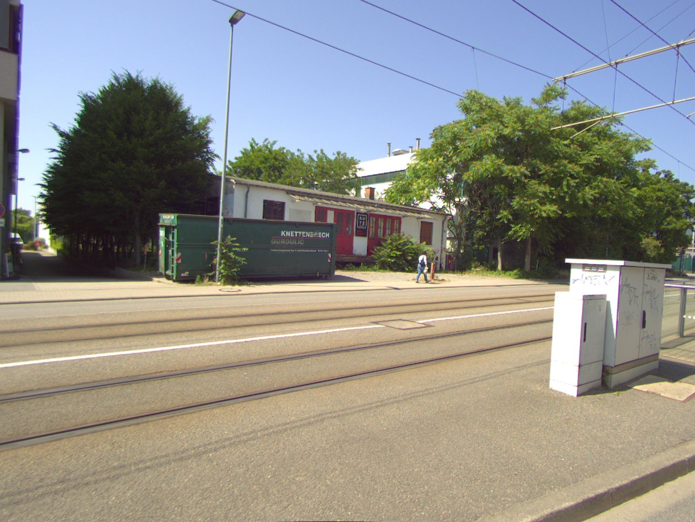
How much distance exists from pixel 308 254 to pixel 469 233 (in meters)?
18.4

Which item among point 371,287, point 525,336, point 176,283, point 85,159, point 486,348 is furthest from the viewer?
point 85,159

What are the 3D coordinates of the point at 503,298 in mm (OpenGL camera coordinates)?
(4776, -1117, -13338)

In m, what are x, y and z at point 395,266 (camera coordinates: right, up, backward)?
(2.96, -0.30, -26.91)

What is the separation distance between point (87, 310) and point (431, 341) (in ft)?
23.1

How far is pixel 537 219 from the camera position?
28.4m

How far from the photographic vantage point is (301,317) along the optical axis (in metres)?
8.25

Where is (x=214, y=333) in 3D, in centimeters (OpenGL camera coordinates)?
(-198, -104, -630)

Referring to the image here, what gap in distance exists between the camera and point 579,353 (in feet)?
14.7

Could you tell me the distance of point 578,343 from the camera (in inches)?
177

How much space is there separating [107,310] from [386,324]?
17.5 feet

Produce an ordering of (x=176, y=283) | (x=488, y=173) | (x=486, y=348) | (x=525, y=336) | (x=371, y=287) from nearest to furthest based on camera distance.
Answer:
(x=486, y=348) < (x=525, y=336) < (x=176, y=283) < (x=371, y=287) < (x=488, y=173)

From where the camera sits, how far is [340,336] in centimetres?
652

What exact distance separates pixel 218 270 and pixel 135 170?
692 cm

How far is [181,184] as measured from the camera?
20.5 meters

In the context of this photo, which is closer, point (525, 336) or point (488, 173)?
point (525, 336)

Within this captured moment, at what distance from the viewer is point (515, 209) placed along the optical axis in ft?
101

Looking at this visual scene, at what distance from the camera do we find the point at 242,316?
8070 millimetres

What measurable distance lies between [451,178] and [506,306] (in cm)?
2644

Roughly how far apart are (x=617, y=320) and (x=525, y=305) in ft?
23.3

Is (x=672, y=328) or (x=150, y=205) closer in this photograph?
(x=672, y=328)

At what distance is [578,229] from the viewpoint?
33109mm

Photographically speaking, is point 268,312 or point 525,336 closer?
point 525,336
